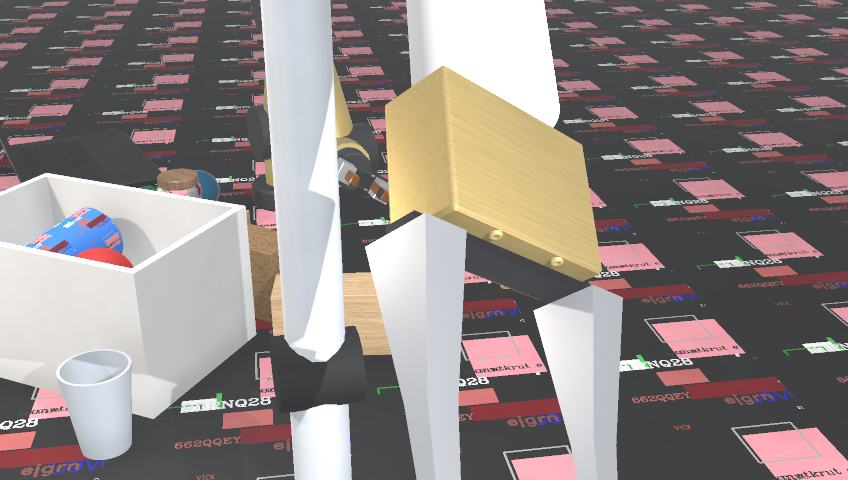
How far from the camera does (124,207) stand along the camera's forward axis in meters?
1.18

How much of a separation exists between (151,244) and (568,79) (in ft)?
4.67

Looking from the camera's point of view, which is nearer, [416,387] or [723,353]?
[416,387]

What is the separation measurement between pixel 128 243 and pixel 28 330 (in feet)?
0.63

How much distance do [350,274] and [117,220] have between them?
302 mm

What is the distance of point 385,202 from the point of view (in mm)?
1286

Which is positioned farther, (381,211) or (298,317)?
(381,211)

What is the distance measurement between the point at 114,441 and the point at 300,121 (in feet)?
1.45

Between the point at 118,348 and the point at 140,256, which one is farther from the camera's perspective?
the point at 140,256

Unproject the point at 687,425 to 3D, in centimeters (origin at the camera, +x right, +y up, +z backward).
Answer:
(27.5, -19.3, -100.1)

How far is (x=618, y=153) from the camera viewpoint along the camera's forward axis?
1.83 m

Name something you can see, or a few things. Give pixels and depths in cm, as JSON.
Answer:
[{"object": "cup", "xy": [99, 402], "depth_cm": 91.7}]

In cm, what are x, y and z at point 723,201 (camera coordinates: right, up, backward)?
(49.7, 6.4, -159.5)

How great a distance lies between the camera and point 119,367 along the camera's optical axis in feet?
3.17

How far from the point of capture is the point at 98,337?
1.00 metres

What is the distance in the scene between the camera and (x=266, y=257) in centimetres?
117.4

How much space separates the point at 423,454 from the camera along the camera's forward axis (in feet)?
0.95

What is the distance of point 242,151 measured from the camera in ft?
6.07
